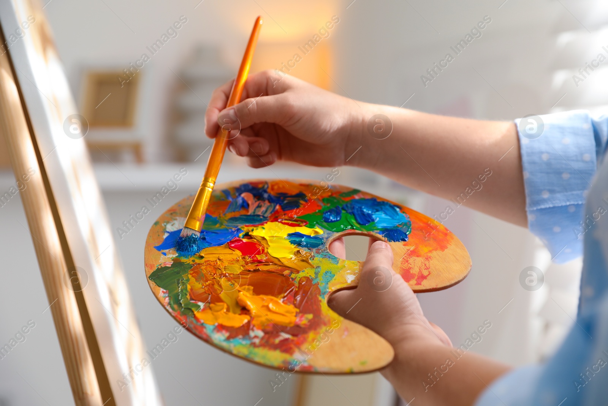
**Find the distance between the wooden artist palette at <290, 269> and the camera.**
around 0.404 meters

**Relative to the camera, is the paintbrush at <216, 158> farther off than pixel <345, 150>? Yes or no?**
no

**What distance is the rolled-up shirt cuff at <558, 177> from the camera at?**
around 0.460 meters

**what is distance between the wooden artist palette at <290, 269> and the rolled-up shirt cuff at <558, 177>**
around 0.252 meters

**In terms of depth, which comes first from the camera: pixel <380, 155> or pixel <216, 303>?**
pixel <216, 303>

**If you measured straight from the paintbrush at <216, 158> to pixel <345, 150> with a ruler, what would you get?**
around 0.151 meters

